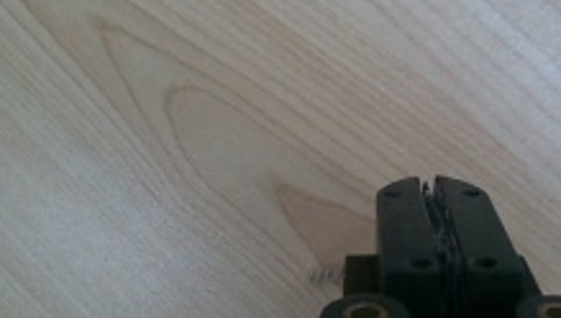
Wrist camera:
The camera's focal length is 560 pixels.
Q1. Distance from pixel 477,267 to pixel 526,8 in mm? No need to be exact. Tell me briefly.
A1. Straight-line distance, pixel 526,8 to pixel 477,267: 92 mm.

Q2. How far into the scene is pixel 65,180, counting from the camera in mm? No need to be exact. Answer in a sentence.
A2. The depth of pixel 65,180 is 179 mm.

Q3. Depth estimate for pixel 526,8, please. In mm, please. No need to be exact. Answer in a sentence.
A3. The depth of pixel 526,8 is 140 mm.

Q4. How far off is pixel 39,42 from whoever took this picture in mm? No need to be exact. Answer in a sentence.
A4. From where the picture was taken, pixel 39,42 is about 182 mm away.

Q5. Which is more close to camera, pixel 477,267 or pixel 121,121? Answer in a sentence.
A5. Of pixel 477,267 and pixel 121,121, nearest the camera position is pixel 477,267.

Q6. Range to pixel 493,126 in mm? No need to be exact. Answer in a sentence.
A6. Pixel 493,126 appears at a camera distance of 142 mm.

